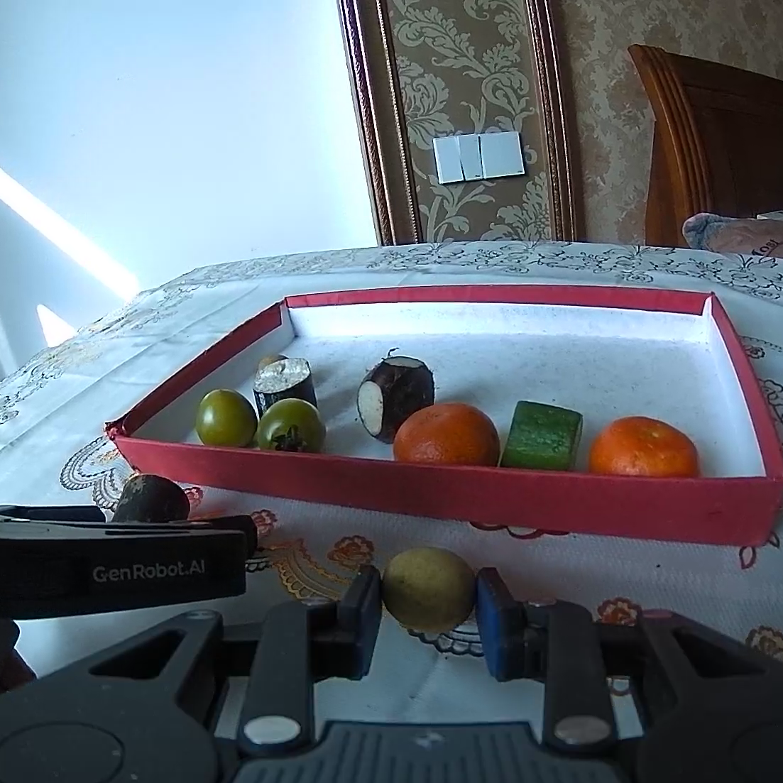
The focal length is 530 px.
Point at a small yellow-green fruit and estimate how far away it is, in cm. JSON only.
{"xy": [427, 588], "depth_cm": 13.4}
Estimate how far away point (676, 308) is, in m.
0.303
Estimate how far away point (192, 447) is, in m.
0.231
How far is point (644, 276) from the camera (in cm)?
43.9
